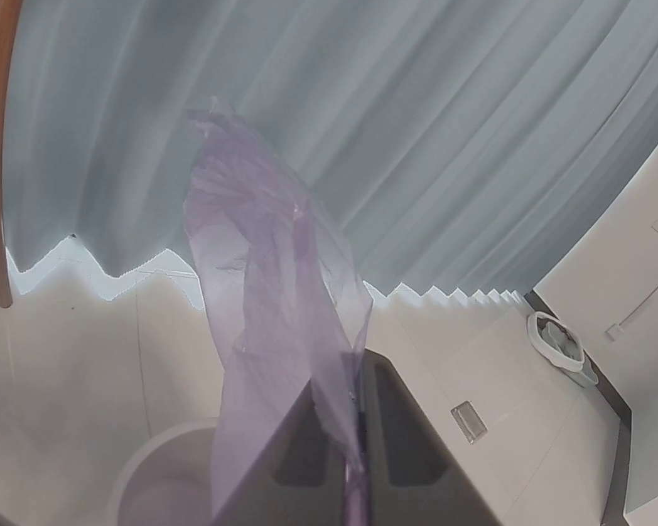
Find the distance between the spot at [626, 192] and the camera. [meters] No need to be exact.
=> Roughly 1.60 meters.
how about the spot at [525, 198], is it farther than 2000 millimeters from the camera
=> no
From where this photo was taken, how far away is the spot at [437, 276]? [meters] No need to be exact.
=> Maybe 1.27 meters.
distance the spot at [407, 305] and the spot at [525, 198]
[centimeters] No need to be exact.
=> They're about 59 centimeters apart.
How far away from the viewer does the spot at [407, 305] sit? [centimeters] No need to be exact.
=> 124 centimeters or so.
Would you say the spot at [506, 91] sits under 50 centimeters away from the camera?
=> no
